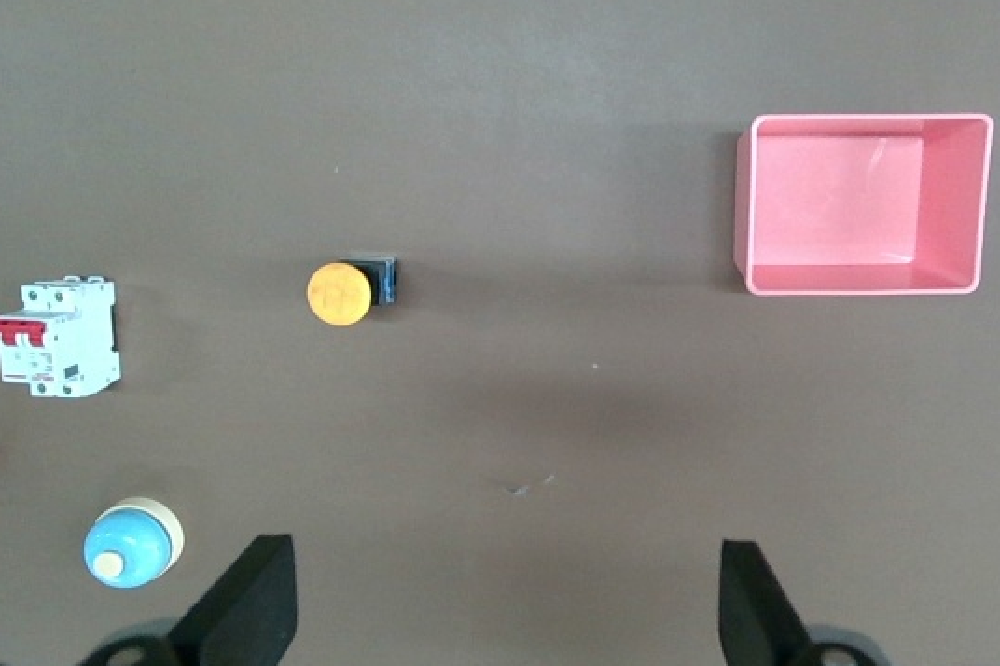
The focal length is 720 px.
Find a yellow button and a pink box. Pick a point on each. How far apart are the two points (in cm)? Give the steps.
Yellow button: at (340, 288), depth ≈ 44.2 cm
Pink box: at (853, 204), depth ≈ 50.3 cm
Offset across the image ≈ 34.4 cm
Depth offset = 50.3 - 44.2 = 6.1 cm
Total distance = √(offset across the image² + depth offset²) = √(34.4² + 6.1²) = 34.9 cm
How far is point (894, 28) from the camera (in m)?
0.48
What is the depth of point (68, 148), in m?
0.50
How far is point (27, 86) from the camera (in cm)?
49.6
